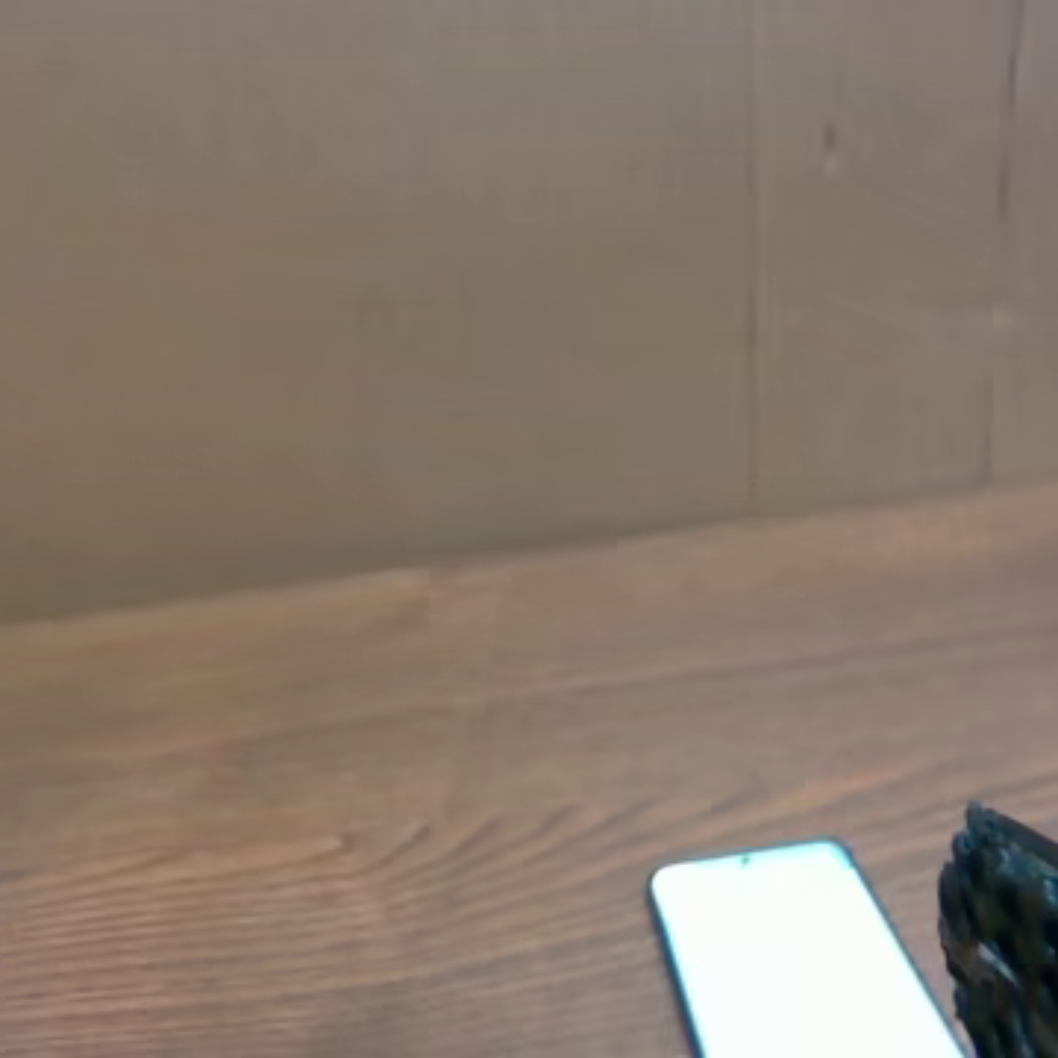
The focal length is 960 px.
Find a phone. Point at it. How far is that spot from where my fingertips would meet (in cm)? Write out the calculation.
Where the fingertips would meet: pixel (422, 869), depth ≈ 9.5 cm
Phone: pixel (797, 974), depth ≈ 31.2 cm
Forward = object depth − fingertip depth = 31.2 − 9.5 = 21.7 cm
Right of the fingertips ≈ 12.1 cm
Down from the fingertips ≈ 11.2 cm
Distance = √(forward² + right² + down²) = √(21.7² + 12.1² + 11.2²) = 27.3 cm
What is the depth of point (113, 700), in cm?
56.2
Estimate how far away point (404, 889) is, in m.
0.387
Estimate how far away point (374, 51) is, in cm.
54.0
